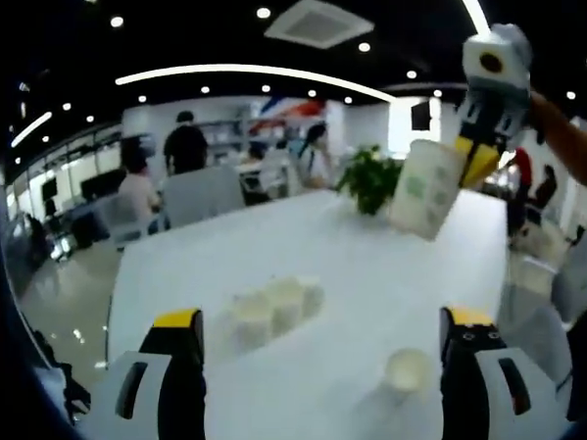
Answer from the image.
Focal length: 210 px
farther target (the potted green plant located at 370,177, the tall paper cup located at 427,187):
The potted green plant
farther target (the white table located at 374,276, the single upright cup located at 408,369):
The white table
farther target (pixel 311,323, pixel 269,132):
Pixel 269,132
farther target (pixel 252,144, pixel 441,217):
Pixel 252,144
farther target (pixel 436,342, pixel 178,200):
Pixel 178,200
pixel 245,348 observed depth:
0.344 m
direct distance the white table located at 374,276–pixel 252,144:
5.169 m
the tall paper cup located at 427,187 / the potted green plant located at 370,177 distance:
0.610 m
